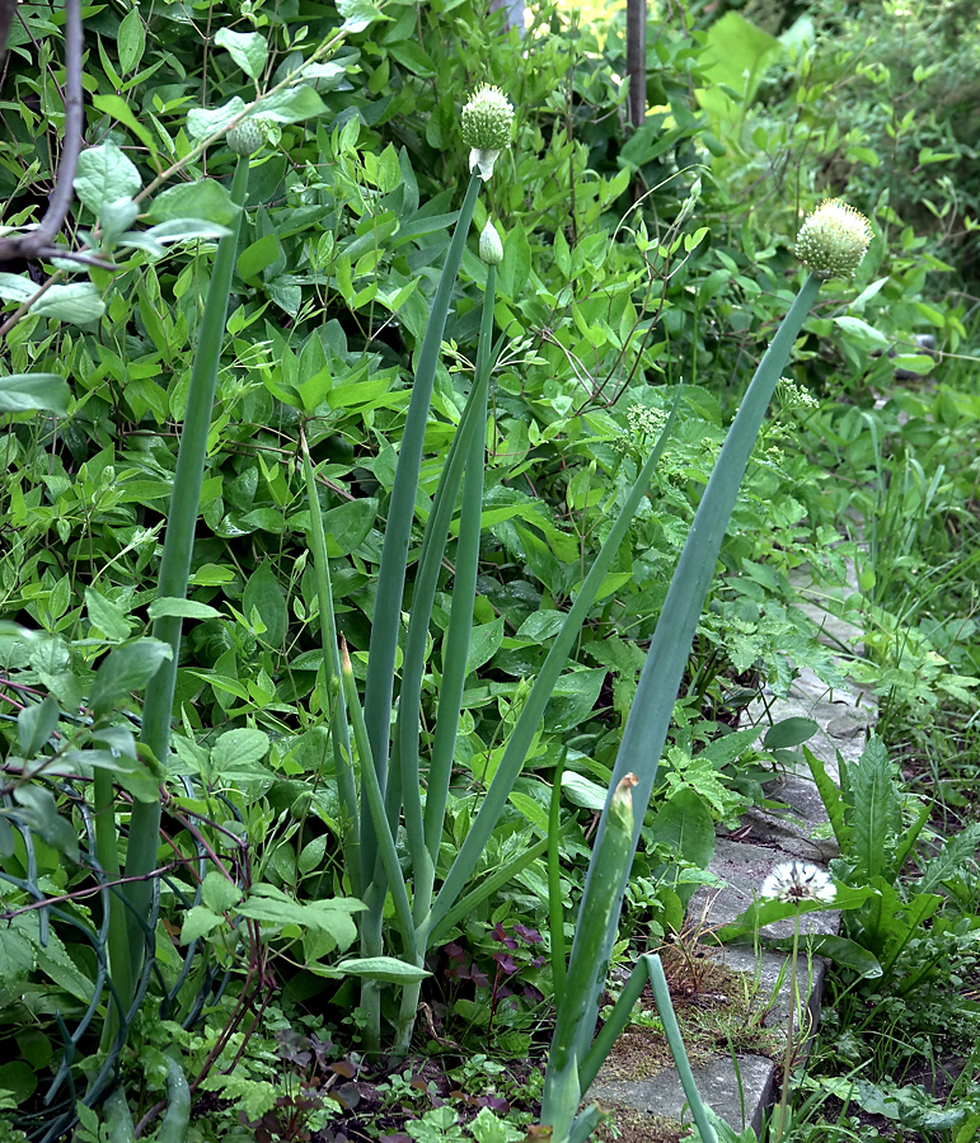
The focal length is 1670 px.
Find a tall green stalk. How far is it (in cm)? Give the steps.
Position in the image: (669, 663)
Endpoints: (542, 1120), (821, 206)
Size in the image = sqrt((821 - 542)**2 + (1120 - 206)**2) = 956 px
Real size ~ 56.3 cm
Depth = focal length * real size / size in the image = 1670 * 56.3 / 956 = 98.3 cm
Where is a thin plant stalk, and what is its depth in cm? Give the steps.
Position in the image: (392, 598)
Endpoints: (366, 1036), (474, 173)
Size in the image = sqrt((474 - 366)**2 + (1036 - 173)**2) = 870 px
Real size ~ 56.7 cm
Depth = focal length * real size / size in the image = 1670 * 56.7 / 870 = 108.8 cm
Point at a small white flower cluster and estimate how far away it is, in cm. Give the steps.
Position in the image: (797, 884)
Endpoints: (763, 883), (833, 885)
Size in the image = sqrt((833 - 763)**2 + (885 - 883)**2) = 70 px
Real size ~ 5.7 cm
Depth = focal length * real size / size in the image = 1670 * 5.7 / 70 = 136.0 cm
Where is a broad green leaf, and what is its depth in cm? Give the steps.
Position in the image: (873, 809)
Endpoints: (873, 738), (873, 876)
Size in the image = 876 - 738 = 138 px
Real size ~ 12.2 cm
Depth = focal length * real size / size in the image = 1670 * 12.2 / 138 = 147.6 cm
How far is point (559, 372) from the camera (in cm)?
161.9
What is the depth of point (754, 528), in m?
1.73
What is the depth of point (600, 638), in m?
1.52
